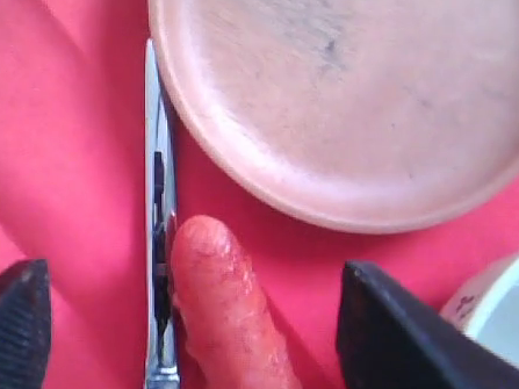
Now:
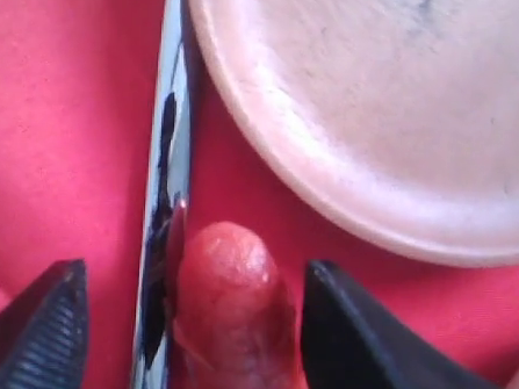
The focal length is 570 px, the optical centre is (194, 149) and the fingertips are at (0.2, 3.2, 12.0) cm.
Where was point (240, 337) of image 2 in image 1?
[215, 293]
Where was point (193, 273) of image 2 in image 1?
[179, 252]
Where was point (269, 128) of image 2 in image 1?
[225, 147]
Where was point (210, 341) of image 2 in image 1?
[196, 300]
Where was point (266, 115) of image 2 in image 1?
[222, 138]
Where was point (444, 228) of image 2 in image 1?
[363, 207]
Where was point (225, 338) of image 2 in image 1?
[205, 295]
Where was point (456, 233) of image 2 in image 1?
[373, 210]
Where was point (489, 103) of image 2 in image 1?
[388, 113]
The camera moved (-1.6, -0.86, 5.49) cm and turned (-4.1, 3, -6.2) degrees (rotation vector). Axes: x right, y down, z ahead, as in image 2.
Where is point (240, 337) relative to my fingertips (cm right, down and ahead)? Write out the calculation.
In image 1: (215, 293)
Lens distortion: small
Corrected for the turn = (215, 293) rotated by (4.1, -3, 6.2) degrees = (172, 250)
Disparity in y = 250 - 337 = -87 px
Pixels from centre = 250 - 149 = 101 px
Depth = (focal length * move down - pixels from centre * move ahead) / disparity = (570 * (-0.86) - 101 * 5.49) / (-87) = (-490.2 - 554.49) / (-87) = -1044.69 / (-87) = 12.0 cm
Right of the camera = (x - centre x) * depth / focal length = (240 - 194) * 12.0 / 570 = 1.0 cm
Down from the camera = (y - centre y) * depth / focal length = (337 - 149) * 12.0 / 570 = 4.0 cm
From the fingertips = (right, down, depth) - fingertips = (1.0, 4.0, 12.0) - (0.2, 3.2, 12.0) = (0.8, 0.8, 0.0) cm
Between the fingers? yes
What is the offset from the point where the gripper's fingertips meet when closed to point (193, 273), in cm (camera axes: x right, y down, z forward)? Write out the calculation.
In image 1: (179, 252)
Lens distortion: small
Corrected for the turn = (179, 252) rotated by (4.1, -3, 6.2) degrees = (141, 207)
Disparity in y = 207 - 273 = -66 px
Pixels from centre = 207 - 149 = 58 px
Depth = (focal length * move down - pixels from centre * move ahead) / disparity = (570 * (-0.86) - 58 * 5.49) / (-66) = (-490.2 - 318.42) / (-66) = -808.62 / (-66) = 12.3 cm
Right of the camera = (x - centre x) * depth / focal length = (193 - 194) * 12.3 / 570 = 0.0 cm
Down from the camera = (y - centre y) * depth / focal length = (273 - 149) * 12.3 / 570 = 2.7 cm
From the fingertips = (right, down, depth) - fingertips = (0.0, 2.7, 12.3) - (0.2, 3.2, 12.0) = (-0.2, -0.5, 0.3) cm
Between the fingers? yes
